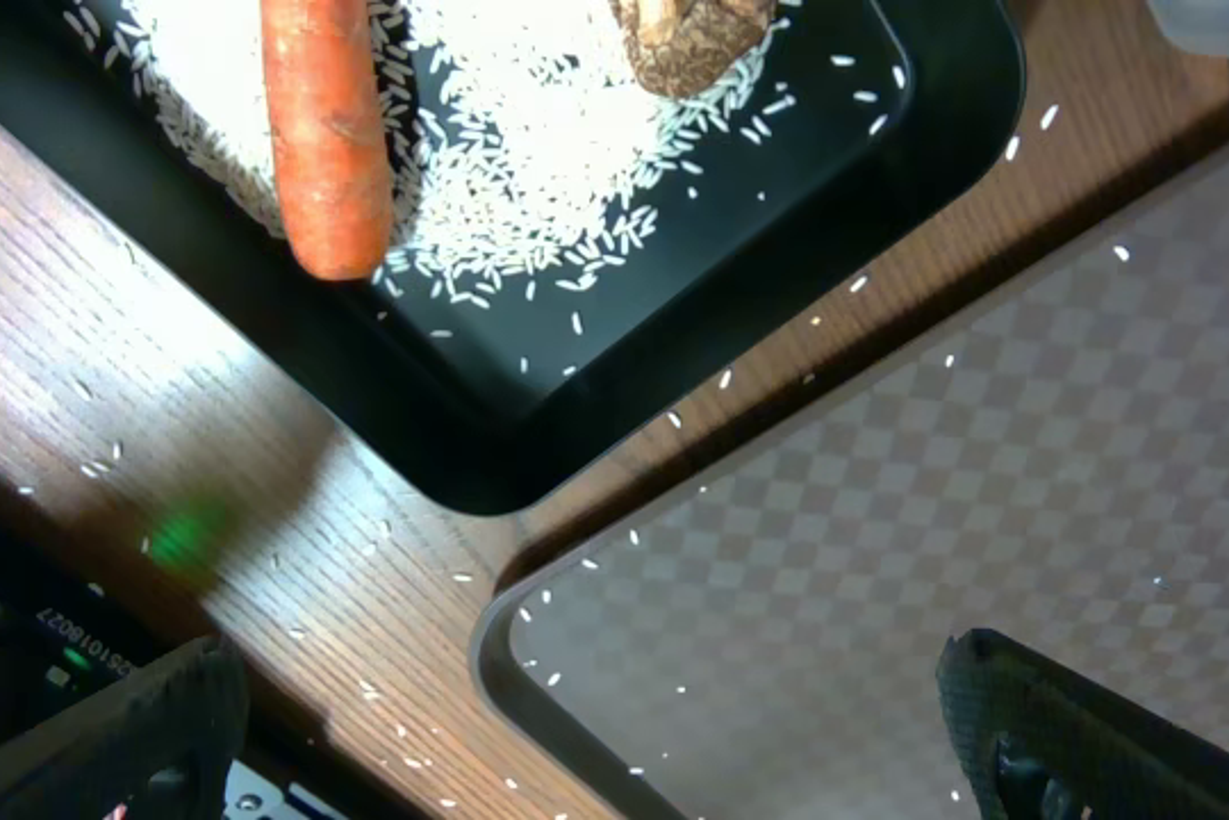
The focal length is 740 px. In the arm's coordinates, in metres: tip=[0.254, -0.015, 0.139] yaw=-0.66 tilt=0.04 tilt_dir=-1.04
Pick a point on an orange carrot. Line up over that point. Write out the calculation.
Orange carrot: at (328, 137)
Going straight down, the gripper lands at: (574, 302)
Offset right in the picture: about -0.059 m
Offset up in the picture: about 0.050 m
Picture right, in the arm's axes = (cos(yaw), sin(yaw)) = (cos(-0.66), sin(-0.66)) = (0.790, -0.613)
Picture up, in the arm's axes = (-sin(yaw), cos(yaw)) = (0.613, 0.790)
Move = offset right * picture right + offset up * picture up = -0.059 * (0.790, -0.613) + 0.050 * (0.613, 0.790) = (-0.016, 0.076) m
Goal = tip + move = (0.254, -0.015) + (-0.016, 0.076) = (0.238, 0.061) m
Distance to move = sqrt((-0.016)^2 + 0.076^2) = 0.078 m
Already lined up (within 0.02 m)? 0.078 >= 0.02, so no
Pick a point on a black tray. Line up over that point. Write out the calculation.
Black tray: at (542, 445)
Going straight down, the gripper lands at: (574, 302)
Offset right in the picture: about -0.010 m
Offset up in the picture: about -0.041 m
Picture right, in the arm's axes = (cos(yaw), sin(yaw)) = (cos(-0.66), sin(-0.66)) = (0.790, -0.613)
Picture up, in the arm's axes = (-sin(yaw), cos(yaw)) = (0.613, 0.790)
Move = offset right * picture right + offset up * picture up = -0.010 * (0.790, -0.613) + (-0.041) * (0.613, 0.790) = (-0.033, -0.026) m
Goal = tip + move = (0.254, -0.015) + (-0.033, -0.026) = (0.221, -0.041) m
Distance to move = sqrt((-0.033)^2 + (-0.026)^2) = 0.042 m
Already lined up (within 0.02 m)? 0.042 >= 0.02, so no
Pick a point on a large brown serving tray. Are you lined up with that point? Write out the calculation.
Large brown serving tray: at (954, 456)
Going straight down, the gripper lands at: (574, 302)
Offset right in the picture: about 0.131 m
Offset up in the picture: about -0.055 m
Picture right, in the arm's axes = (cos(yaw), sin(yaw)) = (cos(-0.66), sin(-0.66)) = (0.790, -0.613)
Picture up, in the arm's axes = (-sin(yaw), cos(yaw)) = (0.613, 0.790)
Move = offset right * picture right + offset up * picture up = 0.131 * (0.790, -0.613) + (-0.055) * (0.613, 0.790) = (0.070, -0.124) m
Goal = tip + move = (0.254, -0.015) + (0.070, -0.124) = (0.324, -0.139) m
Distance to move = sqrt(0.070^2 + (-0.124)^2) = 0.142 m
Lined up (within 0.02 m)? 0.142 >= 0.02, so no
